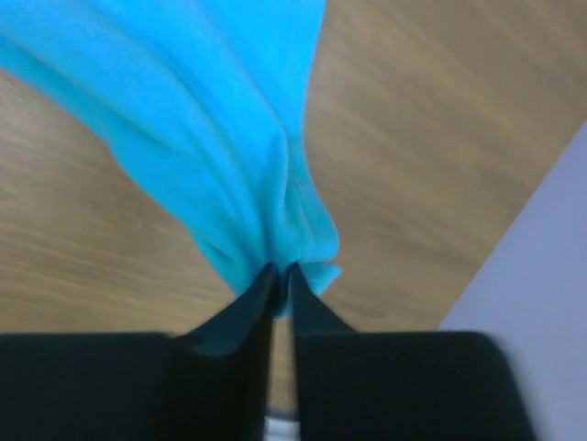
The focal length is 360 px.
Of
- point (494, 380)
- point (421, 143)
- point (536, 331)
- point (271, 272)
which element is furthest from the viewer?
point (536, 331)

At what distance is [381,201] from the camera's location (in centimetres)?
27.2

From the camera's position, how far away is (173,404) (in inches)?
1.33

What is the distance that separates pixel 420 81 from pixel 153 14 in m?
0.17

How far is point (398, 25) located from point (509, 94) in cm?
10.5

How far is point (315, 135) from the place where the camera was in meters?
0.24

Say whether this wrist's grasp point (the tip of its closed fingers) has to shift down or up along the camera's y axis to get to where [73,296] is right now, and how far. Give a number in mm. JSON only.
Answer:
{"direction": "down", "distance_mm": 30}

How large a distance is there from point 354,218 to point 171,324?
0.16 meters

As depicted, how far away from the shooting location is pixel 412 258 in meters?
0.30

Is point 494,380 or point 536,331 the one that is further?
point 536,331

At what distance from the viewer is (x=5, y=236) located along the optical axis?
0.22 metres

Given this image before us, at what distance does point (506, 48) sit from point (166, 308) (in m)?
0.30

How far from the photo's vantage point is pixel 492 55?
0.25 meters

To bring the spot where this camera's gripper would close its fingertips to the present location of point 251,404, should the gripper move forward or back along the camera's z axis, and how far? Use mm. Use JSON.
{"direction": "back", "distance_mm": 90}

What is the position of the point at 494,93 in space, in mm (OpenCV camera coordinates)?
(146, -94, 261)

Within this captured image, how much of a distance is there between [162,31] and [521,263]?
33.1cm

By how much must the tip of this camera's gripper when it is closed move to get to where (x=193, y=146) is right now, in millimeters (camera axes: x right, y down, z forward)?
(-48, -60, 41)

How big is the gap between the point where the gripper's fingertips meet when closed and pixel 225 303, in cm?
13.9

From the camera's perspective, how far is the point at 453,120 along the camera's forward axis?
10.29 inches

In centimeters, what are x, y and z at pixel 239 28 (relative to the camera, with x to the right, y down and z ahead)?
(-3.1, -10.6, 19.6)

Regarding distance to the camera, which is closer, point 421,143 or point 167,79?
point 167,79

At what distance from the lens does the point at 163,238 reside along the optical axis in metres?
0.24

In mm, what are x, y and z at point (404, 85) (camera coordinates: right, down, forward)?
(74, -92, 242)

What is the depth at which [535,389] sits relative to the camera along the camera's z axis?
287mm

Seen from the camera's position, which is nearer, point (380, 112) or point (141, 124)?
point (141, 124)

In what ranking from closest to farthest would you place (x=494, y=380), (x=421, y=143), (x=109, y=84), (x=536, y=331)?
1. (x=494, y=380)
2. (x=109, y=84)
3. (x=421, y=143)
4. (x=536, y=331)

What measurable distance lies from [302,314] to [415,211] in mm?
217
